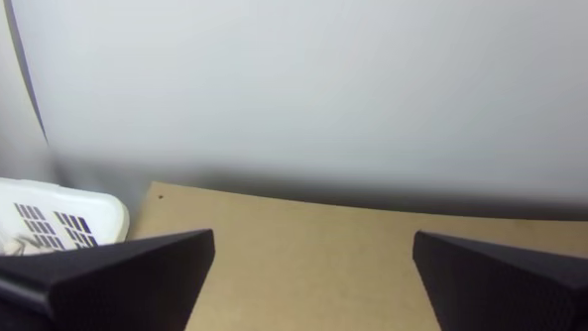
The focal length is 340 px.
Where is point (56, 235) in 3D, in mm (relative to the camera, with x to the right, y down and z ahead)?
(-443, 133, 515)

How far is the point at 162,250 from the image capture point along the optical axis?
0.077 meters

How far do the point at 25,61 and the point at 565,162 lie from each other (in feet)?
3.627

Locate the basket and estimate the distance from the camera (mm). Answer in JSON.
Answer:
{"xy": [112, 220], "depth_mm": 409}

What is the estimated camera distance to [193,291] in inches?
3.67

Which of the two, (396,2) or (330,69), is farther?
(330,69)

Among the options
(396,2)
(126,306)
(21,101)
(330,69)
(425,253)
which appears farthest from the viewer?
(21,101)

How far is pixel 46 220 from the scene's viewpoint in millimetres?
488

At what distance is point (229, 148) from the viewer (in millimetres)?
592

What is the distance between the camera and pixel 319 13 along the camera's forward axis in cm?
41.9

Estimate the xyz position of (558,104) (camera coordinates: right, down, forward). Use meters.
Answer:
(0.444, -0.099, 0.443)

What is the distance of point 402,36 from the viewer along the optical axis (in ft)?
1.387

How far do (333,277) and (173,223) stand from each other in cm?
22.4

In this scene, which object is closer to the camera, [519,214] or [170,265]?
[170,265]

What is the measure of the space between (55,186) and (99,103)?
0.626 feet

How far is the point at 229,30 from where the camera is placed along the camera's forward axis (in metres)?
0.449

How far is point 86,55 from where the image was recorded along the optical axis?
1.638 feet

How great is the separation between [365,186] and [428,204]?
0.139 m
